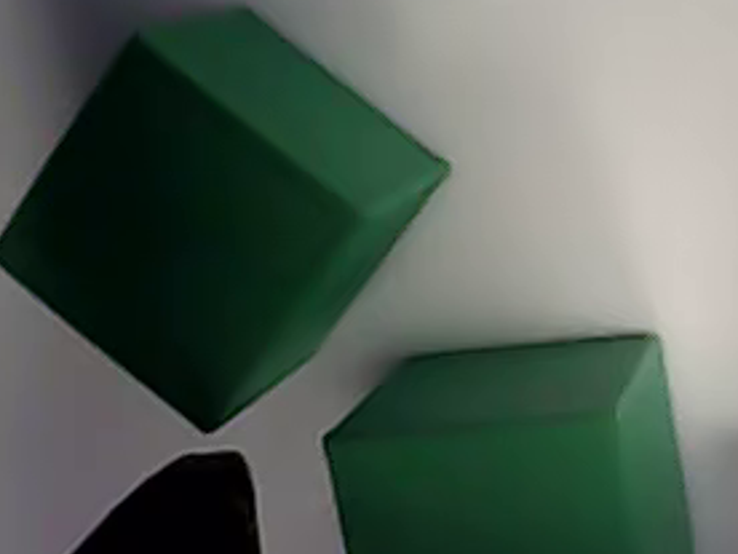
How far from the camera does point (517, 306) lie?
0.104m

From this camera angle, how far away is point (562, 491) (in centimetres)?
8.7

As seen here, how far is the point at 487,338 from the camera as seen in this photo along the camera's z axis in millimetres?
105

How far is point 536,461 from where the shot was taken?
0.087 m

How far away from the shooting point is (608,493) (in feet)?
0.282

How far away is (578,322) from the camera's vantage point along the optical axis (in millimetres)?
103

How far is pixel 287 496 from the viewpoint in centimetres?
11.3

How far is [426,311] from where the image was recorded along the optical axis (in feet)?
0.346

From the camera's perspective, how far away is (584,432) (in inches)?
3.38
